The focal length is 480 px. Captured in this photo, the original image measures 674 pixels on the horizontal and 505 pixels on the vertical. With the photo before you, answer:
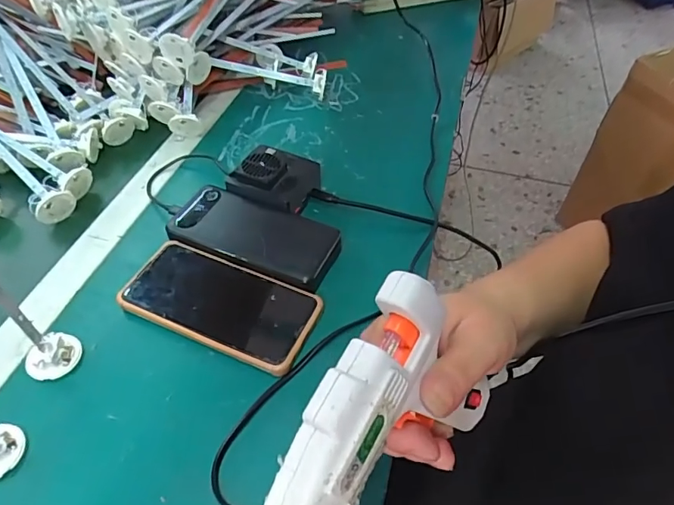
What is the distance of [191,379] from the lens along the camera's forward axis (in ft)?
1.268

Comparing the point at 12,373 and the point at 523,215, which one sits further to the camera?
the point at 523,215

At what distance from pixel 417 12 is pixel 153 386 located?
29.34 inches

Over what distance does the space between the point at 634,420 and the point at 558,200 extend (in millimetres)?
1208

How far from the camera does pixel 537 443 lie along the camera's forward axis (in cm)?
46.8

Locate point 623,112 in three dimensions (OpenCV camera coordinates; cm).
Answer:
(65.5, -32.1, 105.9)

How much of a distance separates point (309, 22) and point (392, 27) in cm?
16.3

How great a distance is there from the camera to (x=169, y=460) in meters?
0.347

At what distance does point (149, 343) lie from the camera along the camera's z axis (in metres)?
0.405

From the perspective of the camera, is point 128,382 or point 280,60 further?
point 280,60

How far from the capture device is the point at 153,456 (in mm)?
348

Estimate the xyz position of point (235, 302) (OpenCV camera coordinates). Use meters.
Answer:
(-0.087, 0.044, 0.419)

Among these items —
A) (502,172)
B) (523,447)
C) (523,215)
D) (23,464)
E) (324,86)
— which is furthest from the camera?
(502,172)

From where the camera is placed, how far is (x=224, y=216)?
1.538ft

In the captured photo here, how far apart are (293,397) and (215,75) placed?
45.9 centimetres

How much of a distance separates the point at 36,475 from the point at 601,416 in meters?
0.477

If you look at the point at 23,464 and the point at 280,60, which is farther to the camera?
the point at 280,60

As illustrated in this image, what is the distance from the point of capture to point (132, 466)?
1.125 feet

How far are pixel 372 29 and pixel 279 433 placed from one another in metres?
0.668

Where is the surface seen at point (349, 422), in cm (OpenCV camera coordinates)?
(0.5, 6.5, 18.3)

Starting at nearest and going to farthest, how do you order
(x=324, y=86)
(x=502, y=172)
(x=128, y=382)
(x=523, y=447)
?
(x=128, y=382), (x=523, y=447), (x=324, y=86), (x=502, y=172)

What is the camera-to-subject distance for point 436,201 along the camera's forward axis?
1.693ft

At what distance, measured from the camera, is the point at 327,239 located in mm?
450
